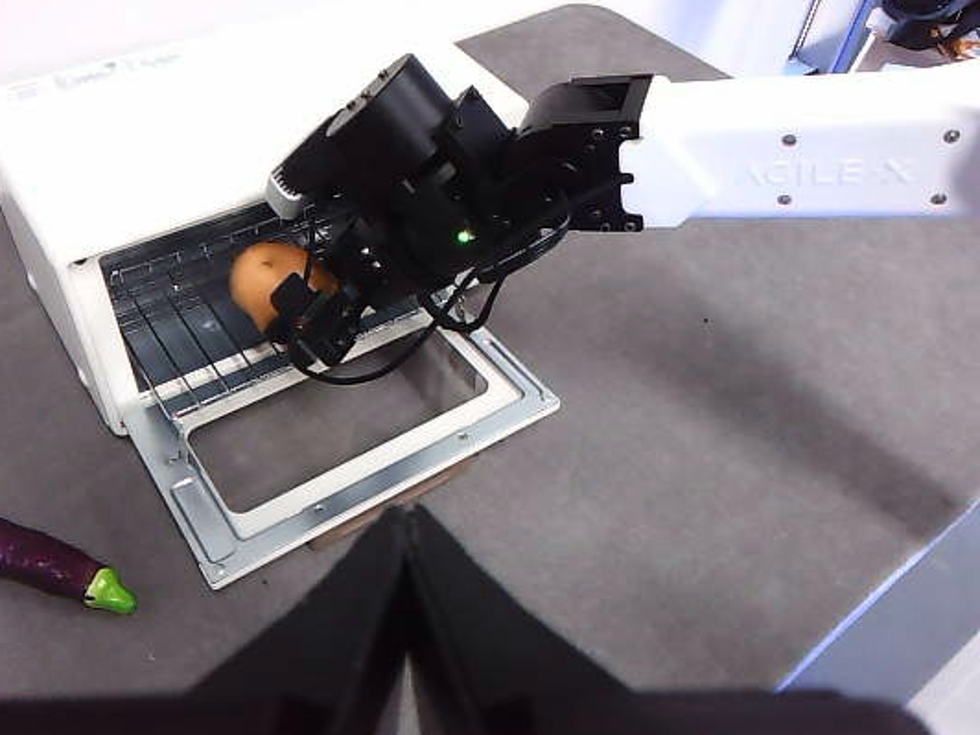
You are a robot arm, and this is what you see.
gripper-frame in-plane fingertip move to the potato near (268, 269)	Left by 8.9cm, then down by 6.1cm
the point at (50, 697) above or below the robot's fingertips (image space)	Below
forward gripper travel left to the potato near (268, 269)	42.3cm
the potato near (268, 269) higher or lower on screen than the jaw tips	Higher
